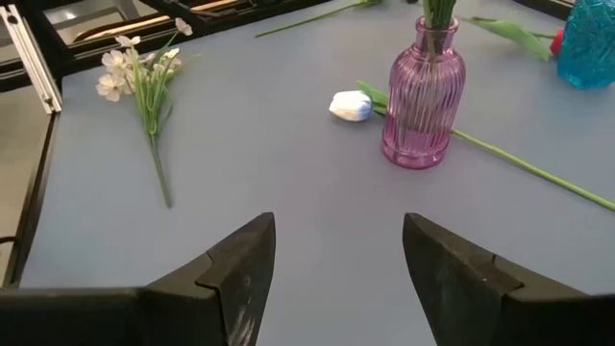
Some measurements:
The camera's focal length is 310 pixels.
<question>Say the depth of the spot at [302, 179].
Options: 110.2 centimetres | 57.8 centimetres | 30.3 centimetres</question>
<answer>30.3 centimetres</answer>
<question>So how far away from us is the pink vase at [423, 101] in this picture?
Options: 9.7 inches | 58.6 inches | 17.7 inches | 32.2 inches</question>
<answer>9.7 inches</answer>
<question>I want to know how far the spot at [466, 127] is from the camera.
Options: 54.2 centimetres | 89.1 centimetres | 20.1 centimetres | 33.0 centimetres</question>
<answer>33.0 centimetres</answer>
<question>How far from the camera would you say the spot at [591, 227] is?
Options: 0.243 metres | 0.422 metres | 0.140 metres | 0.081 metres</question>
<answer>0.243 metres</answer>
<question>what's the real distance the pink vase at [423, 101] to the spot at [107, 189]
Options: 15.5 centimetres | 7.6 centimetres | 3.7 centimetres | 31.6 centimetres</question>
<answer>31.6 centimetres</answer>
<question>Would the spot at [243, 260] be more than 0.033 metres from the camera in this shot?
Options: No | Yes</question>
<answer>Yes</answer>
